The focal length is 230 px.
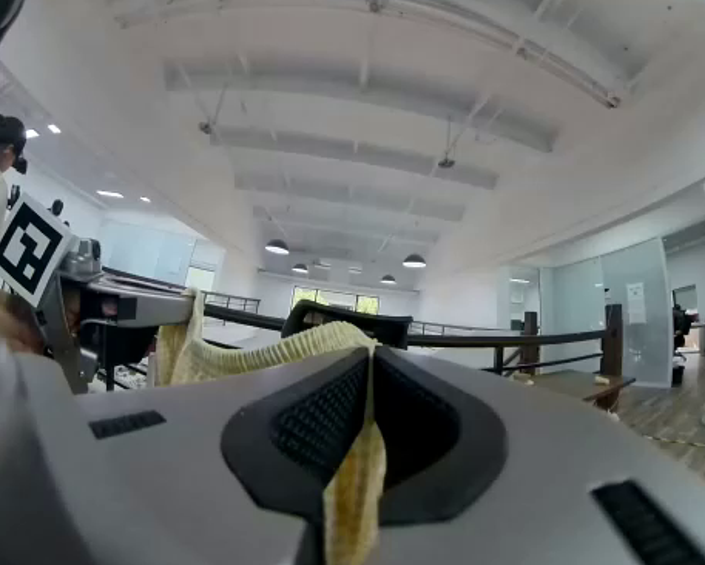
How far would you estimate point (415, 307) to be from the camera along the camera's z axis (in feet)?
25.150

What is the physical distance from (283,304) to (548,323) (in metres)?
7.164

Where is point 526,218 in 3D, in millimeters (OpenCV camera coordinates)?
(2860, -953, 3103)

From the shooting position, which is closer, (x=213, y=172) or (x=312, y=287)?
(x=213, y=172)

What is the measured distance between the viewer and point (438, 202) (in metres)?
5.001

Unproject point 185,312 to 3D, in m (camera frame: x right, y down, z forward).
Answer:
(-0.160, 0.034, 0.206)

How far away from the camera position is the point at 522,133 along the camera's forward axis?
2307 millimetres

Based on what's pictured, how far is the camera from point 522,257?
11.052 ft

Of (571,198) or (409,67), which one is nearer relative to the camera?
(409,67)

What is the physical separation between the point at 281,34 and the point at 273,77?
2.253 feet

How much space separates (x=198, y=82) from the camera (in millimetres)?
2228

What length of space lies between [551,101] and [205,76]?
4650 millimetres

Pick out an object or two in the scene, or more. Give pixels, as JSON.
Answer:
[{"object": "fabric", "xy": [350, 502]}]

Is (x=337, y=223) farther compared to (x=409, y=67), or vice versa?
(x=337, y=223)

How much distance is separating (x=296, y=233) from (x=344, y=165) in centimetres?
339.7

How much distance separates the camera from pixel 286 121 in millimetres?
3098

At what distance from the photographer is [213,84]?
2250 mm

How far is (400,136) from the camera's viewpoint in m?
3.113
